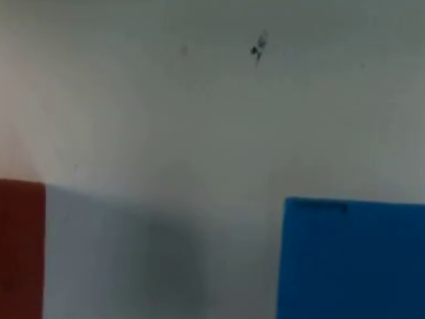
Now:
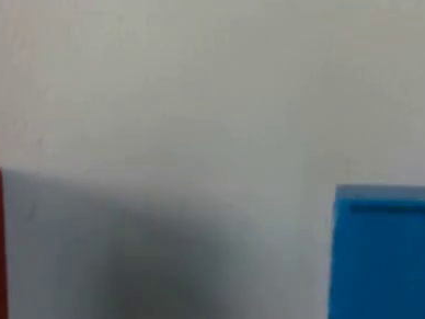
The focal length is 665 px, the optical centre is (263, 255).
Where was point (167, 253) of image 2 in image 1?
[168, 249]
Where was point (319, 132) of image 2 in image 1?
[282, 162]
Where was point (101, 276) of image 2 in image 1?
[117, 266]
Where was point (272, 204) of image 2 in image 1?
[247, 214]
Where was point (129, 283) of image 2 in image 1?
[139, 271]
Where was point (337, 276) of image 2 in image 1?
[286, 249]
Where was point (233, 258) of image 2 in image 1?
[217, 253]
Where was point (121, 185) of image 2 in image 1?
[135, 198]
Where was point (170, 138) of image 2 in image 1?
[173, 164]
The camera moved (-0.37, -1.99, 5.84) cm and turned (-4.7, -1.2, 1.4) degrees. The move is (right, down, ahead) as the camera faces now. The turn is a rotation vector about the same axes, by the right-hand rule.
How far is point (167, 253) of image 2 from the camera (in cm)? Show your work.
Same point in image 1: (168, 249)
Lens distortion: small
Corrected for the turn = (168, 249) rotated by (4.7, 1.2, -1.4) degrees = (181, 197)
Disparity in y = 197 - 253 = -56 px
Pixels from centre = 197 - 255 = -58 px
Depth = (focal length * move down - pixels from centre * move ahead) / disparity = (665 * (-1.99) - (-58) * 5.84) / (-56) = (-1323.35 - (-338.72)) / (-56) = -984.63 / (-56) = 17.6 cm
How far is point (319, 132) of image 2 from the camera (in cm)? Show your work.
Same point in image 1: (282, 162)
Lens distortion: small
Corrected for the turn = (282, 162) rotated by (4.7, 1.2, -1.4) degrees = (293, 105)
Disparity in y = 105 - 132 = -27 px
Pixels from centre = 105 - 255 = -150 px
Depth = (focal length * move down - pixels from centre * move ahead) / disparity = (665 * (-1.99) - (-150) * 5.84) / (-27) = (-1323.35 - (-876)) / (-27) = -447.35 / (-27) = 16.6 cm
